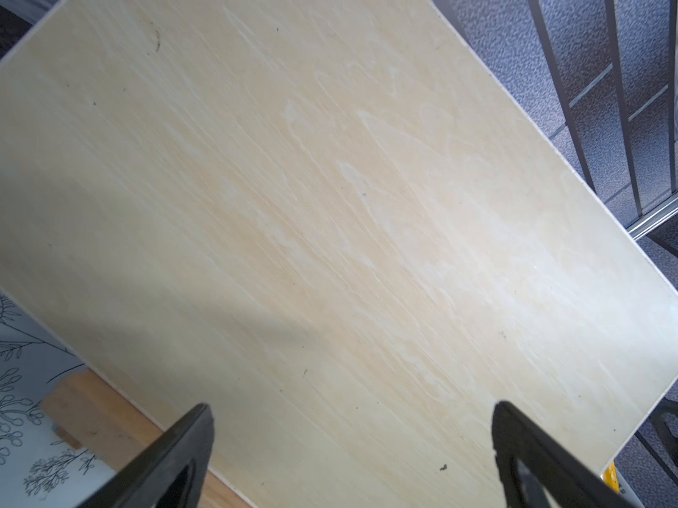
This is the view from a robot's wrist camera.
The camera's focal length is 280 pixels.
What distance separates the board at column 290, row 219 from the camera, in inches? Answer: 6.6 inches
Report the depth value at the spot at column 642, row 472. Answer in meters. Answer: 0.631 meters
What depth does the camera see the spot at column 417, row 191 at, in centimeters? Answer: 17.1 centimeters
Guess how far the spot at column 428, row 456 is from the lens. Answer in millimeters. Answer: 192 millimeters
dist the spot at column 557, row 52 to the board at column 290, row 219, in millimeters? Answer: 463 millimeters
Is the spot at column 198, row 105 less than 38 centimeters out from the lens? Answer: Yes
